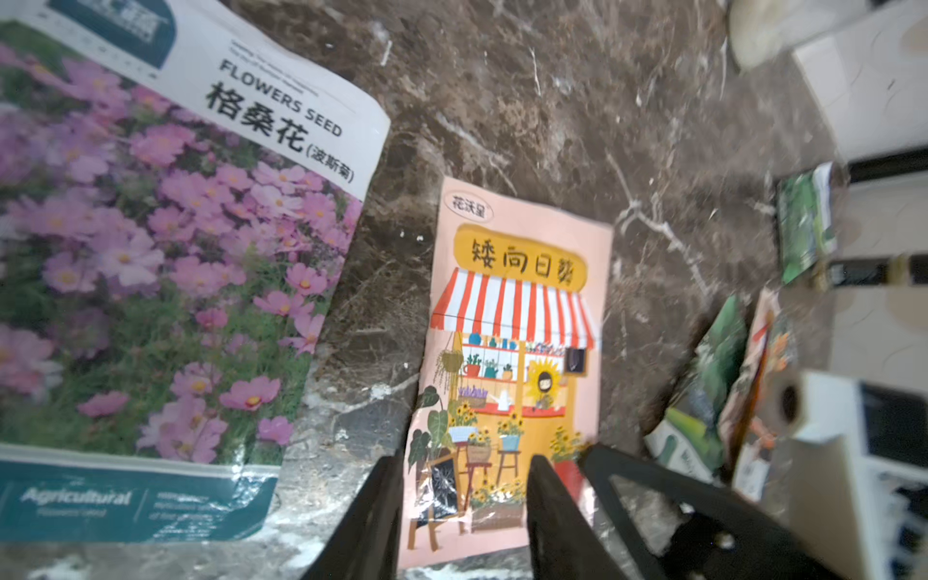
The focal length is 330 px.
Input: Relative to the hand, does the white header at <290, 92> fall on the left or right?
Output: left
Input: Give me the range from the camera to the white header at <290, 92>. (Unit: metres)
Output: 0.122 m
Input: need to line the fingers up with the pink glossy shopfront seed packet at <507, 351>, which way, left or right?
Output: right
Input: Along the tool's pointing axis, how far past the tip is the pink glossy shopfront seed packet at <507, 351>? (Unit: metres)
Output: 0.083 m
